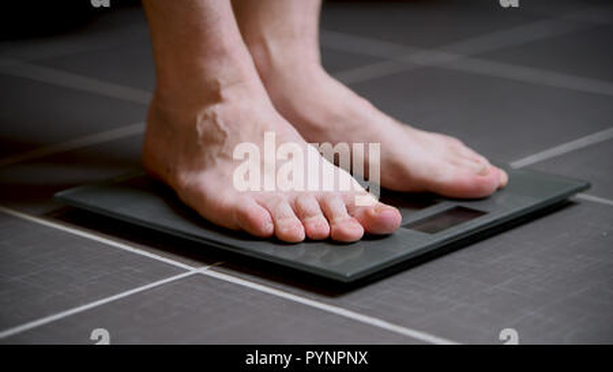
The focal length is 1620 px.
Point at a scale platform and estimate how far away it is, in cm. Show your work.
Position in the image: (334, 255)
Endpoints: (64, 202), (587, 186)
Size in pixels = sqrt((587 - 64)**2 + (202 - 186)**2) = 523 px
True size ~ 39.0 cm
Depth = focal length * true size / size in pixels = 1620 * 39.0 / 523 = 120.8 cm
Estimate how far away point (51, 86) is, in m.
1.676
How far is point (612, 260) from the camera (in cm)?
116.5
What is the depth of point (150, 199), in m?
1.253
